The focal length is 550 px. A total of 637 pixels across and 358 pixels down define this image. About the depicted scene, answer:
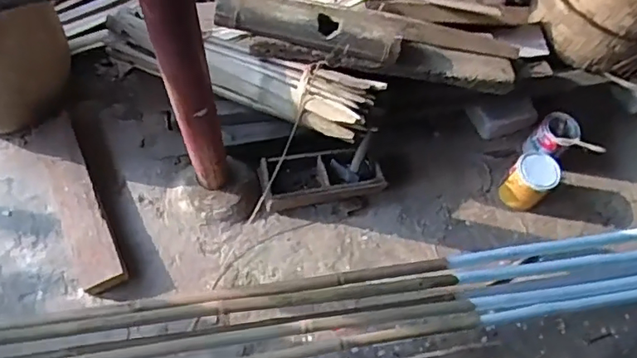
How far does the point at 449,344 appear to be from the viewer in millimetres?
1262

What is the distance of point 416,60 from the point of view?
1.272 meters

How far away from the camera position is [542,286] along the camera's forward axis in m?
1.284

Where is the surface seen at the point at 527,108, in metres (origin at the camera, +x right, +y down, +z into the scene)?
(0.563, -0.188, 1.477)

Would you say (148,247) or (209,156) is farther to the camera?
(148,247)

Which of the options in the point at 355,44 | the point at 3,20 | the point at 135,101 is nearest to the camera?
the point at 3,20

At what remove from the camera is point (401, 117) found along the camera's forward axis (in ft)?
4.746

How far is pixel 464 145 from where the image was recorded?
1.494 metres

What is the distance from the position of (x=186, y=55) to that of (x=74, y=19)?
0.682m

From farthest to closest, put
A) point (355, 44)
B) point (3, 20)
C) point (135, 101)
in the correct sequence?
1. point (135, 101)
2. point (355, 44)
3. point (3, 20)

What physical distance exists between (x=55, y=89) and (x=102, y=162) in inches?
8.05

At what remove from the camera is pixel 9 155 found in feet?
4.455

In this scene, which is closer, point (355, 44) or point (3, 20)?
point (3, 20)

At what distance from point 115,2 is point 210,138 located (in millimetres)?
493

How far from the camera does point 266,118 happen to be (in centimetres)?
129.7

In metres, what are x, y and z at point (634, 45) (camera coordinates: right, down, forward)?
(0.802, -0.339, 1.392)

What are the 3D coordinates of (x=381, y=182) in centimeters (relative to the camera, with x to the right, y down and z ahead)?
(15.9, 0.9, 137.4)

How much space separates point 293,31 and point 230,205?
427mm

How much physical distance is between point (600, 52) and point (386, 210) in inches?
27.15

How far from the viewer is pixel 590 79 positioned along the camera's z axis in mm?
1473

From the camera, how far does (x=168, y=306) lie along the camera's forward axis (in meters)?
1.068

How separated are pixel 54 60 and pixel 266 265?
0.681 meters

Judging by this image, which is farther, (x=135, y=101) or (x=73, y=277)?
(x=135, y=101)
